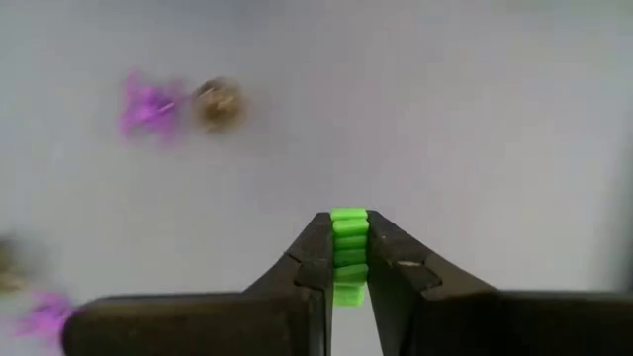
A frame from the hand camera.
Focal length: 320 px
[INFO] the small ribbed bright-green plastic trinket z-depth: 4 inches.
